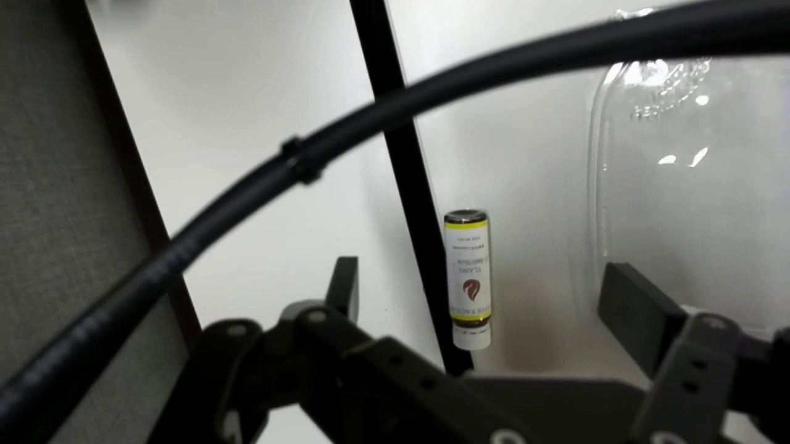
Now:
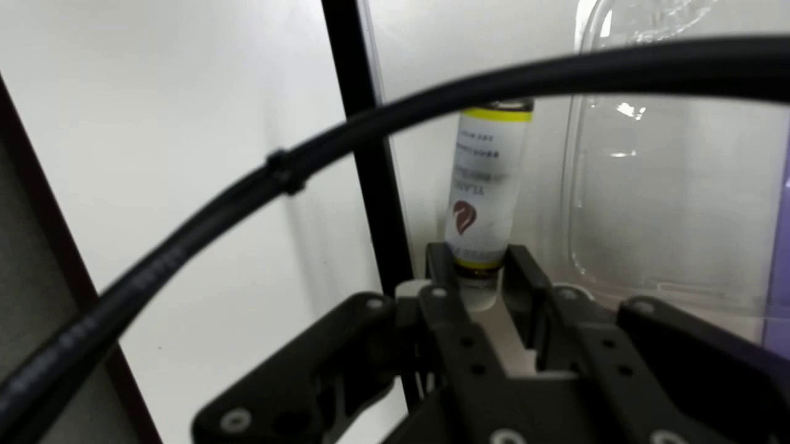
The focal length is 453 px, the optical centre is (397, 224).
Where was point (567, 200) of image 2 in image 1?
[594, 250]
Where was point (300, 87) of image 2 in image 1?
[364, 171]
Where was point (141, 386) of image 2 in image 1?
hidden
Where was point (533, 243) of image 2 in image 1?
[568, 288]
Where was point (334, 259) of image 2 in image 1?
[396, 308]
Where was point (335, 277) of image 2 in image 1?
[398, 322]
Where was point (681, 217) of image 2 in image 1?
[704, 260]
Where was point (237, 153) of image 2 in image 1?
[317, 224]
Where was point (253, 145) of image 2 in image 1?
[330, 217]
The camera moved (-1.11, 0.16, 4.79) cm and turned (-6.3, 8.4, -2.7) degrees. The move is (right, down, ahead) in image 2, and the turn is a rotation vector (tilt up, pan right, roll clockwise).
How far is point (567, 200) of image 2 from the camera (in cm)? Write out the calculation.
Same point in image 1: (594, 250)
Lens distortion: small
With the camera's turn undone = (594, 250) rotated by (6.3, -8.4, 2.7) degrees = (519, 207)
Disparity in x = 519 - 567 = -48 px
Pixels from centre = 519 - 397 = 122 px
Depth = (focal length * move right - pixels from centre * move ahead) / disparity = (453 * (-1.11) - 122 * 4.79) / (-48) = (-502.83 - 584.38) / (-48) = -1087.21 / (-48) = 22.7 cm
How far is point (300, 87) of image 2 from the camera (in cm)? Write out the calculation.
Same point in image 1: (364, 171)
Lens distortion: small
With the camera's turn undone = (364, 171) rotated by (6.3, -8.4, 2.7) degrees = (299, 115)
Disparity in y = 115 - 87 = 28 px
Pixels from centre = 115 - 224 = -109 px
Depth = (focal length * move down - pixels from centre * move ahead) / disparity = (453 * 0.16 - (-109) * 4.79) / 28 = (72.48 - (-522.11)) / 28 = 594.59 / 28 = 21.2 cm
